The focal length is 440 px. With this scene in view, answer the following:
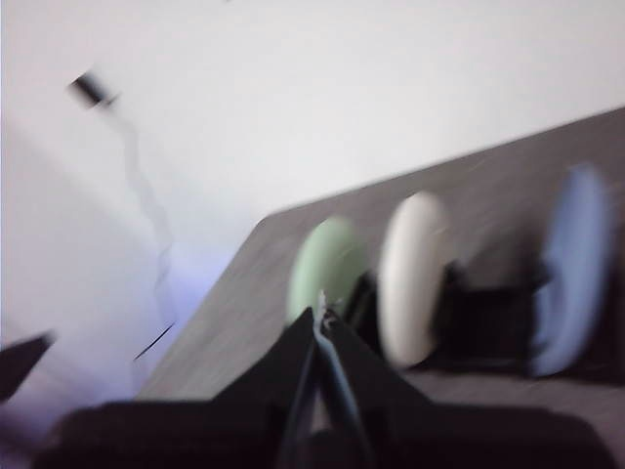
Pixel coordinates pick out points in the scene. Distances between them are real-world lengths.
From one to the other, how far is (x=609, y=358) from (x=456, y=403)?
0.508 ft

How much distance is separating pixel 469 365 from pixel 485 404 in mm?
42

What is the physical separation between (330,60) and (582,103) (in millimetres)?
424

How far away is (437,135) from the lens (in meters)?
0.83

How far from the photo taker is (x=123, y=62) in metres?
1.01

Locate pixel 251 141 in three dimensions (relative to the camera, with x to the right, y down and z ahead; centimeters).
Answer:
(-16.2, -21.6, 103.5)

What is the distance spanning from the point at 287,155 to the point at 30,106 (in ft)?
2.67

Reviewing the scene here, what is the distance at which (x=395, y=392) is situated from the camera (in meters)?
0.08

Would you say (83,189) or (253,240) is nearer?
(253,240)

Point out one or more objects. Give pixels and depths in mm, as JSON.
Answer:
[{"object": "green plate", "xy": [327, 265], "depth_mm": 537}]

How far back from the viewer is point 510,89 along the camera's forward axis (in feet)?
2.36

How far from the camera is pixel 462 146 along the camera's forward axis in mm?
826

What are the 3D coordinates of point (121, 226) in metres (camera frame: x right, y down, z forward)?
(-0.658, -0.023, 1.465)

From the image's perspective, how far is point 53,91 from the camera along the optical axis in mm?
1175

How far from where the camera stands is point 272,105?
937mm

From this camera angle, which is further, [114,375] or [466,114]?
[114,375]

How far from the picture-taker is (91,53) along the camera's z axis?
1.03m

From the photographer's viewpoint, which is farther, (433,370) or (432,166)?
(432,166)
